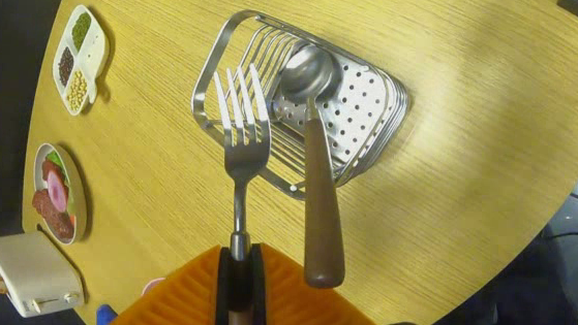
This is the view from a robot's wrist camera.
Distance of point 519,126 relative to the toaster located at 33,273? approximately 72.4 cm
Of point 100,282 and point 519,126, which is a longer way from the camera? point 100,282
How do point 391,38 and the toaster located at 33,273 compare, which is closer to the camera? point 391,38
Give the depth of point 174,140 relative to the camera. approximately 34.9 cm
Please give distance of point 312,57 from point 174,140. approximately 19.4 cm
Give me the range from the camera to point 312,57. approximately 23.0 cm
